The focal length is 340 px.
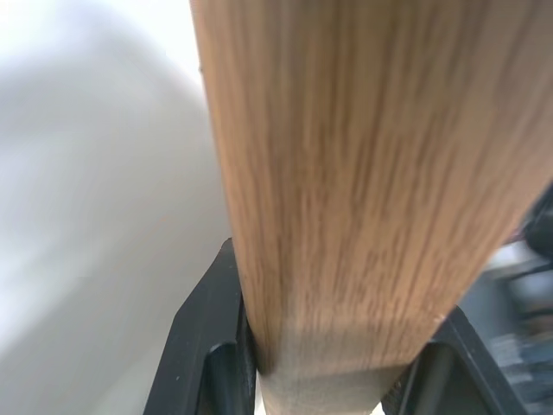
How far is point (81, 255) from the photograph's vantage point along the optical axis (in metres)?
0.121

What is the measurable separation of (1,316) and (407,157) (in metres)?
0.120

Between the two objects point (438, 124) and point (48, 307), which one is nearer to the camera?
point (438, 124)

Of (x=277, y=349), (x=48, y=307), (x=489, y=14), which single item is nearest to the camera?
(x=489, y=14)

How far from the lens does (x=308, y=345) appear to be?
6.0 centimetres

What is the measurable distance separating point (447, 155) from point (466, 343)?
0.116 ft

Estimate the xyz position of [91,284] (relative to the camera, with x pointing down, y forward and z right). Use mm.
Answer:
(27, 120, -66)

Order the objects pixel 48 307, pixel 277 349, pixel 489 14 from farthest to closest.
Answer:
pixel 48 307
pixel 277 349
pixel 489 14

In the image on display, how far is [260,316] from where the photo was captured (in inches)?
2.38

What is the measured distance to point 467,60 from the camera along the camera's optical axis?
0.045 meters

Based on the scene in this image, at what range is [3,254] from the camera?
0.107m

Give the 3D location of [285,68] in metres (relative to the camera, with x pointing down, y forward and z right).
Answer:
(-0.020, 0.049, 0.001)

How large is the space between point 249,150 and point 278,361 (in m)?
0.040

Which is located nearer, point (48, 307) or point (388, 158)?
point (388, 158)

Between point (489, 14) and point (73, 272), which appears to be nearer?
point (489, 14)

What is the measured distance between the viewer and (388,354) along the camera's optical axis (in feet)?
0.202

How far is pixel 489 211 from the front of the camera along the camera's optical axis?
61 millimetres

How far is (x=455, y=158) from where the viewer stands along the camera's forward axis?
5.3 centimetres

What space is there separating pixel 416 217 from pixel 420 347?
0.93 inches

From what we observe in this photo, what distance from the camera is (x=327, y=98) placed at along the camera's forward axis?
50mm

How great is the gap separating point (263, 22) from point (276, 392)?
2.83 inches

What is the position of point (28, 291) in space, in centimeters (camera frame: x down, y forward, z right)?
(2.7, 10.8, -7.9)
